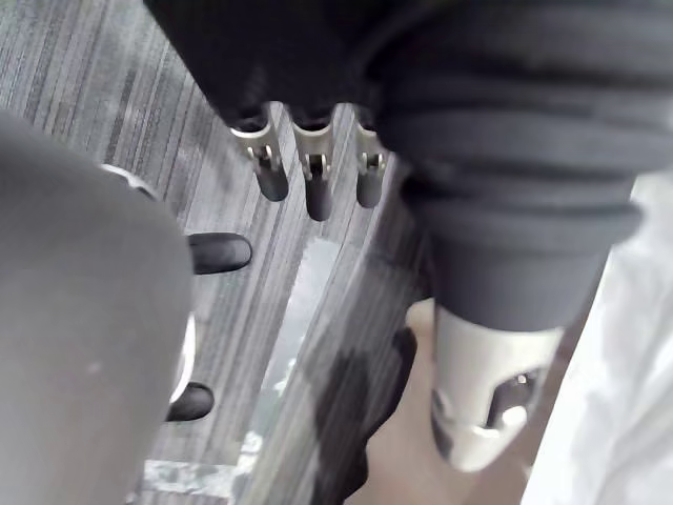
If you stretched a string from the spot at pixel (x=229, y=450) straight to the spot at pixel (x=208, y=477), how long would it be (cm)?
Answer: 5.9 cm
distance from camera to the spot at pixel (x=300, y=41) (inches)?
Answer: 2.6 in
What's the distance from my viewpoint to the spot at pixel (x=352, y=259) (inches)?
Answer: 23.6 in
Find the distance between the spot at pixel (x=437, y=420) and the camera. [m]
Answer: 0.079 m
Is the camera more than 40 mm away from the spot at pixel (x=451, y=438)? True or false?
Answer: true
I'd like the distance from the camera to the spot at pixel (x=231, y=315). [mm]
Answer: 557 mm
